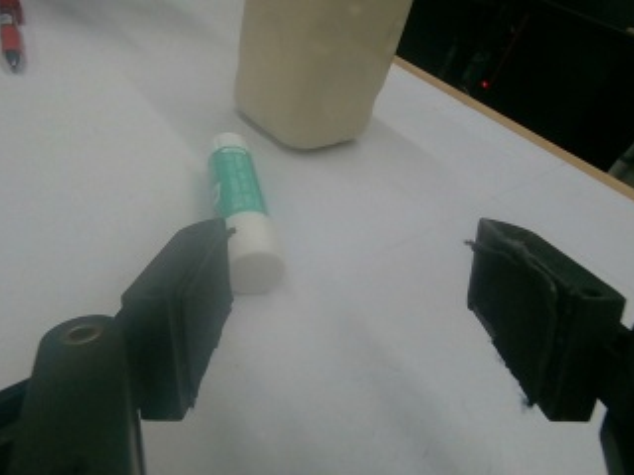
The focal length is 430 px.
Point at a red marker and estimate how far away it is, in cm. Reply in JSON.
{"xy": [8, 24], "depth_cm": 30.4}
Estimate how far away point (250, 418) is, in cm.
14.2
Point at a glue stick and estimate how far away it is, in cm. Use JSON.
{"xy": [256, 264], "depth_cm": 17.3}
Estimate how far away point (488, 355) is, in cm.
19.1
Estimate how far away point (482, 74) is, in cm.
187.6
